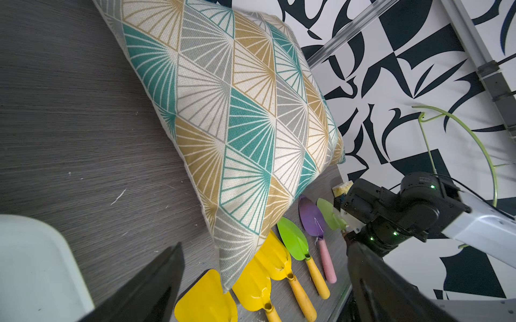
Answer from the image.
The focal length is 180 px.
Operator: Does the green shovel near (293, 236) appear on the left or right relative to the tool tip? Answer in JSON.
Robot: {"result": "right"}
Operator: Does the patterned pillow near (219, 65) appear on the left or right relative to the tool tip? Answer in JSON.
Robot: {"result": "left"}
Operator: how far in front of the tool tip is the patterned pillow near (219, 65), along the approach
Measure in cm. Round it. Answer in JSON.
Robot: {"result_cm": 21}
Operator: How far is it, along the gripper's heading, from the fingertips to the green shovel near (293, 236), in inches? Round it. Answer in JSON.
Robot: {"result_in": 9}
